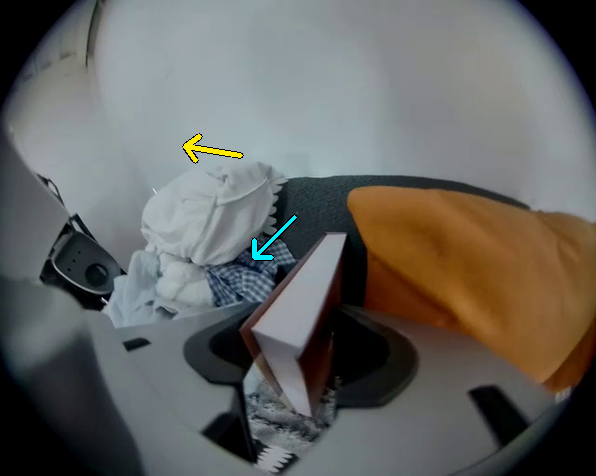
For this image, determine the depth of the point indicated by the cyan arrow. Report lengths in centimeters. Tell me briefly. Approximately 20.3 cm.
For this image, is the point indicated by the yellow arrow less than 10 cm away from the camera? No.
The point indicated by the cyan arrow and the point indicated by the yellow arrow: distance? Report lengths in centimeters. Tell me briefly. Estimated: 34.3 cm.
